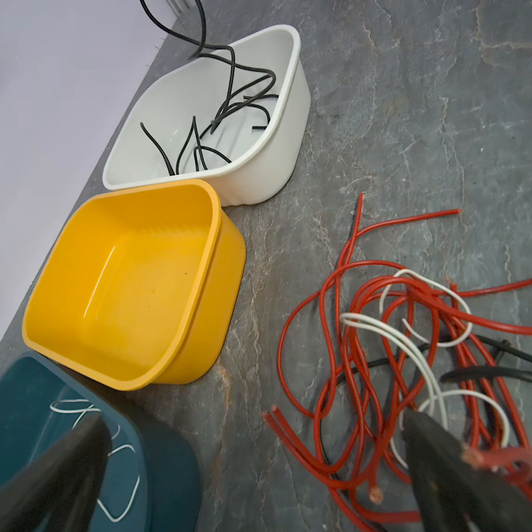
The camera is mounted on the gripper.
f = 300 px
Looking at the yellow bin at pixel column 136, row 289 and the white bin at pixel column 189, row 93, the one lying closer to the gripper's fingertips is the yellow bin.
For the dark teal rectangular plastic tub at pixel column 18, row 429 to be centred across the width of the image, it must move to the right.
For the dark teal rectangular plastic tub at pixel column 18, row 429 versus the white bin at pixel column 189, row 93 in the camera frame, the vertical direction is down.
